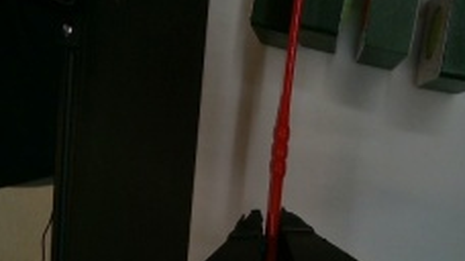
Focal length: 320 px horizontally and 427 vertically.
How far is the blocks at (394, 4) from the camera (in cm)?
12.9
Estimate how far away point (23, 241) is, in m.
1.048
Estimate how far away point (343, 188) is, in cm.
18.5
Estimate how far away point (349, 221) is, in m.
0.186
